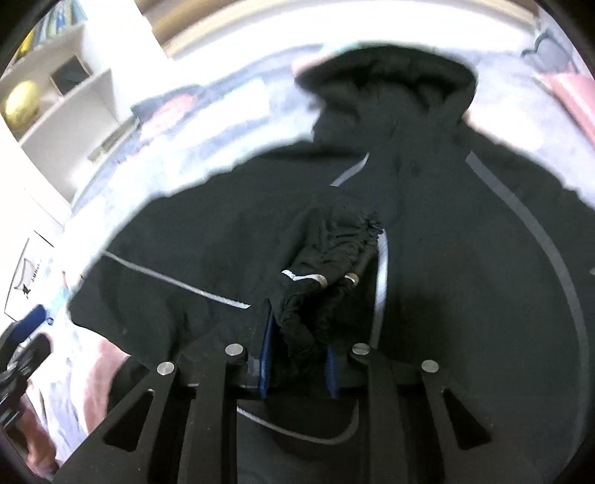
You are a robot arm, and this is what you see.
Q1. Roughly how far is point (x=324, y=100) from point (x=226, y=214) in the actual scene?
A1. 214 mm.

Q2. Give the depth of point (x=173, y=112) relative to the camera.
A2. 639 mm.

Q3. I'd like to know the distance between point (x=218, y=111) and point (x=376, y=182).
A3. 446 mm.

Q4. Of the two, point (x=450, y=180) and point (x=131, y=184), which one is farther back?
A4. Point (x=131, y=184).

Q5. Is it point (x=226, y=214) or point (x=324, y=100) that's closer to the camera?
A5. Point (x=226, y=214).

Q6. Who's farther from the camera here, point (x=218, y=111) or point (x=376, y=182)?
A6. Point (x=218, y=111).

